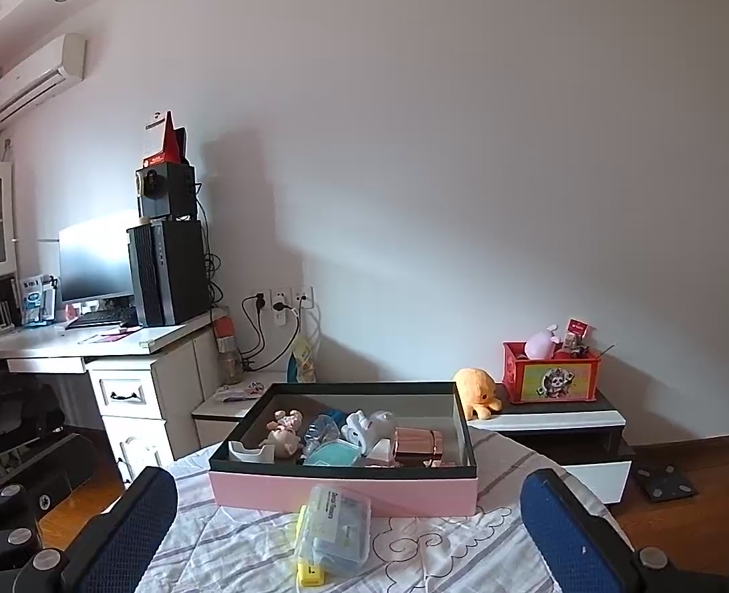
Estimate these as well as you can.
I need to know if pixel 576,185 is closer than 3 ft to the camera.
(A) No
(B) Yes
Answer:
A
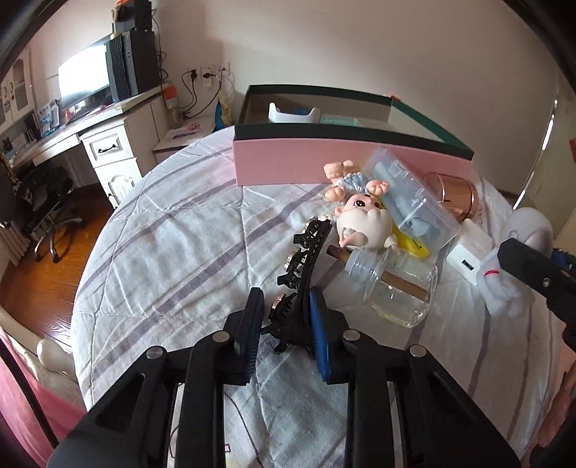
I need to know if pixel 258,110 is closer than 2 ft to the camera.
(A) No
(B) Yes
Answer:
B
